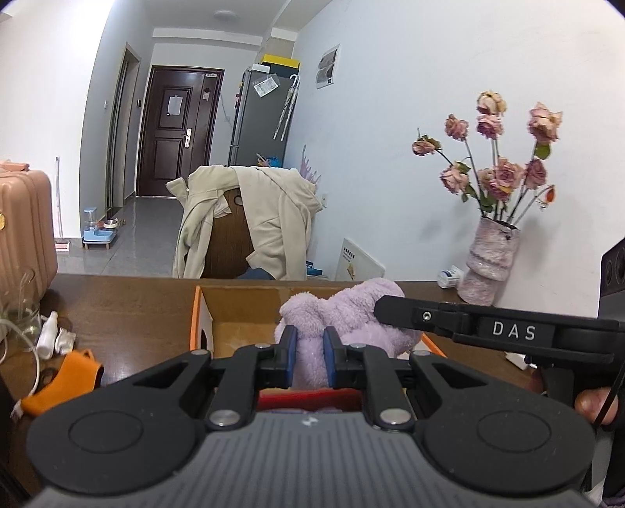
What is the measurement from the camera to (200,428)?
0.174 ft

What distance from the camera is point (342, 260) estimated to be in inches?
62.41

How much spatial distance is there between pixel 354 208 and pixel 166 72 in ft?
12.568

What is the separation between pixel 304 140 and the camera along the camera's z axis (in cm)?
230.3

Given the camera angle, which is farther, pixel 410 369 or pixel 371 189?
pixel 371 189

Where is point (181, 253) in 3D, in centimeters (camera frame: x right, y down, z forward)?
(-47.0, -2.8, 98.4)

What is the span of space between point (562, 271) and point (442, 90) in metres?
0.770

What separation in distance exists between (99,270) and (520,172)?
2451 millimetres

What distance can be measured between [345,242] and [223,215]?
75.9cm

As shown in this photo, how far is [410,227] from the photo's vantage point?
1102 mm

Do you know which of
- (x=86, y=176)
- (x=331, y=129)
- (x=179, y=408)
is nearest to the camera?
(x=179, y=408)

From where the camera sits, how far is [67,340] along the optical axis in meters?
0.286

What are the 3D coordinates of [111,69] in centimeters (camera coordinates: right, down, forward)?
(-194.1, -186.1, 186.5)

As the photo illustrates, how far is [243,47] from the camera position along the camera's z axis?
3383 mm

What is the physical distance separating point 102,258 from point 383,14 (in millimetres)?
2645

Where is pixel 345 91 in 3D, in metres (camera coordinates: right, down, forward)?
(0.213, -1.068, 1.612)

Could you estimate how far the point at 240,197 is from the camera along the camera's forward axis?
1035mm

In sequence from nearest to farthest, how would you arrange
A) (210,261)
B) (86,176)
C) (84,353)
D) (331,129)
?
(84,353) → (210,261) → (331,129) → (86,176)

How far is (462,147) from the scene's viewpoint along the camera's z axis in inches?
32.78

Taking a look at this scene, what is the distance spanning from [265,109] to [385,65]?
165.2cm

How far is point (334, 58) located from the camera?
5.704ft

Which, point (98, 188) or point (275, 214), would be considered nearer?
point (275, 214)

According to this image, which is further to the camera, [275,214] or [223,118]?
[223,118]
